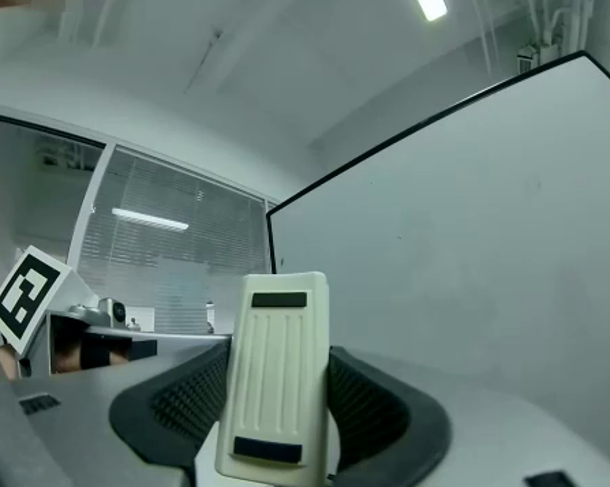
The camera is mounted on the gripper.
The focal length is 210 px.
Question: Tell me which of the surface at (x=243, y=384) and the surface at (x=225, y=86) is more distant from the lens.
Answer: surface at (x=225, y=86)

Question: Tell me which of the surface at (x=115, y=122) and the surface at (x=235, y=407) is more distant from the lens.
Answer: surface at (x=115, y=122)

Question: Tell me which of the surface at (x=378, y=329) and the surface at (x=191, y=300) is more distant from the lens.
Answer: surface at (x=191, y=300)

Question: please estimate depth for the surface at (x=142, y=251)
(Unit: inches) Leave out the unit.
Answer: 36.7

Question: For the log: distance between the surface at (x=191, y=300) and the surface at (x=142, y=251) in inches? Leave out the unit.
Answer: 15.7

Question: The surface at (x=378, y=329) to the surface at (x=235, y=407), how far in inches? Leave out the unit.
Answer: 17.6

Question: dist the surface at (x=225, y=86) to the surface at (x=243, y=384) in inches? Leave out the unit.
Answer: 103.8

